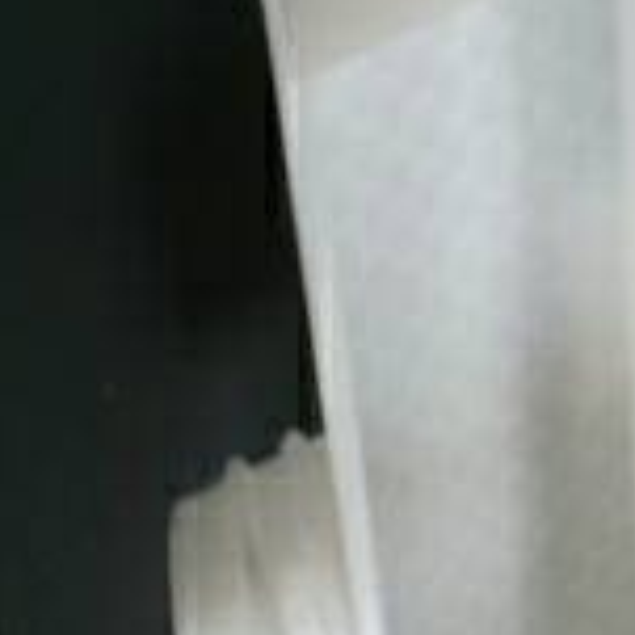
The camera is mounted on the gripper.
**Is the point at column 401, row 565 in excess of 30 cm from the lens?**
no

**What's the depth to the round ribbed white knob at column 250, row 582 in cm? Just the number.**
9.6

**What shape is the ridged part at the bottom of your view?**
It looks rounded, like a short cylinder with raised ridges.

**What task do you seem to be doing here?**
I can't tell the task for sure, but my camera is very close to a pale panel with a ridged part beside it.

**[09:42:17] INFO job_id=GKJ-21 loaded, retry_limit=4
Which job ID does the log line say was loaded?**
Job ID GKJ-21

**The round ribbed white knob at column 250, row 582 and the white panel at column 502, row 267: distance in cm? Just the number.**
6.5

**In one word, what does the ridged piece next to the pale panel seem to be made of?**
Plastic

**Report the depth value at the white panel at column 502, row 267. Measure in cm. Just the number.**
13.3

